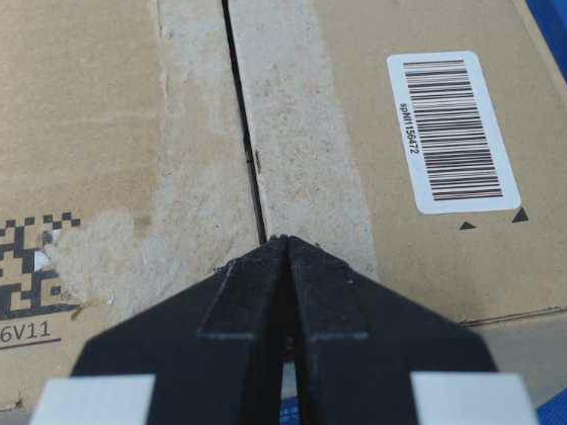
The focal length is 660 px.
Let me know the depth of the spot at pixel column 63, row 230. Roughly 6.7in.
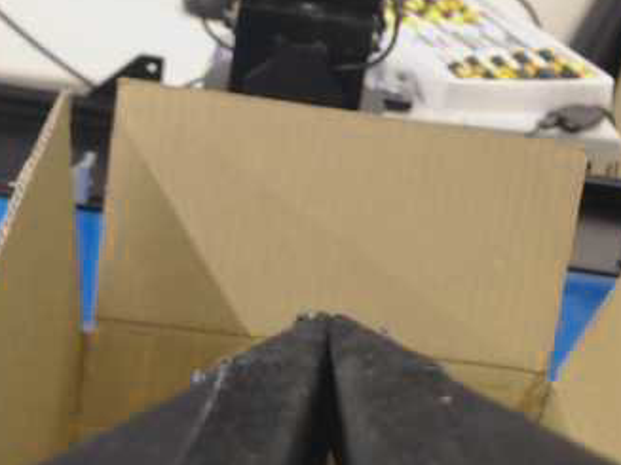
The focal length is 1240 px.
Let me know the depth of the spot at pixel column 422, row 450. Roughly 4.1in.
